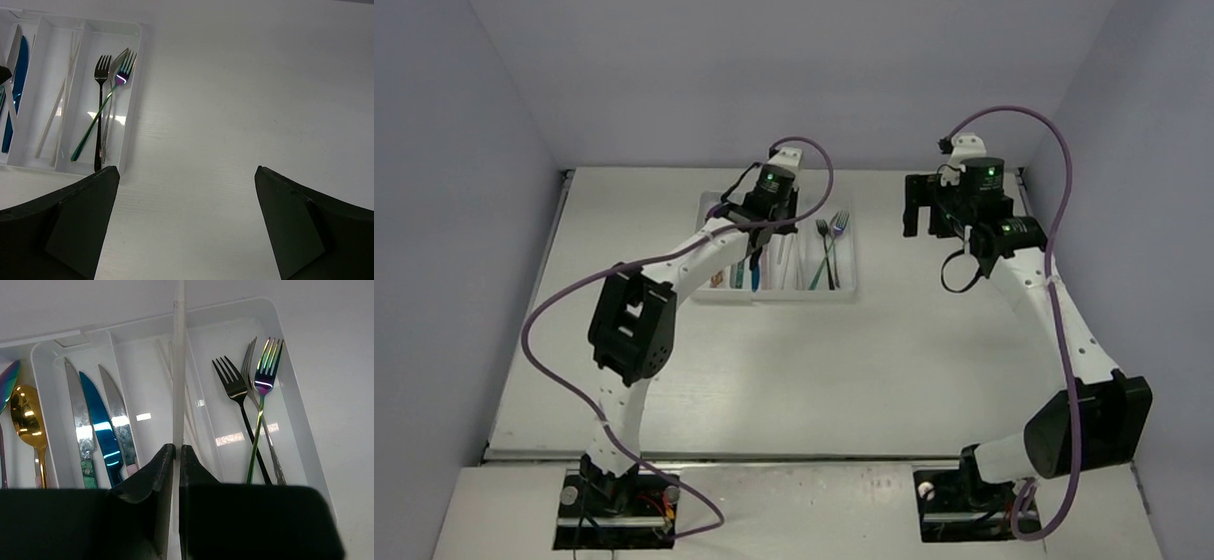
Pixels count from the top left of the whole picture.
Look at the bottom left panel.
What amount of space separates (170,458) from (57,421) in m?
0.177

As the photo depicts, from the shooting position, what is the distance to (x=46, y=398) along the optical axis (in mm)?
234

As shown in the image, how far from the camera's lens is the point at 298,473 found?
0.266 meters

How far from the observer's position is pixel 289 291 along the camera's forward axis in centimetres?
28.7

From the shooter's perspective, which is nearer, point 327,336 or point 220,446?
point 220,446

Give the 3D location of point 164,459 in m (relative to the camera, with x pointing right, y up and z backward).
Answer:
(-0.010, -0.018, -0.114)

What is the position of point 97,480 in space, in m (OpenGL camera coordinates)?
(-0.096, -0.062, -0.251)

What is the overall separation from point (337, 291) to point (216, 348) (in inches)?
7.02

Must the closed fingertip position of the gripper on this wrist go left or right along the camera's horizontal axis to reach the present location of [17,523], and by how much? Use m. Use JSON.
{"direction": "left", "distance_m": 0.017}

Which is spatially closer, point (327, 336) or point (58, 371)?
point (58, 371)

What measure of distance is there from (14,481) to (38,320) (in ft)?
0.612

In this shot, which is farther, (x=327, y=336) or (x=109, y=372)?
(x=327, y=336)

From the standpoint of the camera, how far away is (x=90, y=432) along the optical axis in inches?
9.98

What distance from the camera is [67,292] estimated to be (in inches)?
10.64

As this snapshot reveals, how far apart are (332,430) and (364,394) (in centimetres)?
6.3

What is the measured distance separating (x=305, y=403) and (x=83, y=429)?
264mm

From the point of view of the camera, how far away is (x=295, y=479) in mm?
265

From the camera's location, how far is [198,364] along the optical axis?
0.269 meters

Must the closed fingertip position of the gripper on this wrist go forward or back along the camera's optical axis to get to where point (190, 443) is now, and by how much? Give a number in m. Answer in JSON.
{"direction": "forward", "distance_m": 0.112}

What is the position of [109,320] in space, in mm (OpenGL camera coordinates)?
(-90, 123, -270)

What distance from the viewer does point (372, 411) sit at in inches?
11.04

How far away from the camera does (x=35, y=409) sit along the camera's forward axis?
0.229 metres

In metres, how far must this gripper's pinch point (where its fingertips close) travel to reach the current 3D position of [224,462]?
0.125

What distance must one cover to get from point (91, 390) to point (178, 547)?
200mm

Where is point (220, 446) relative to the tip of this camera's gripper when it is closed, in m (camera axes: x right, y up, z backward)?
(0.047, -0.010, -0.112)
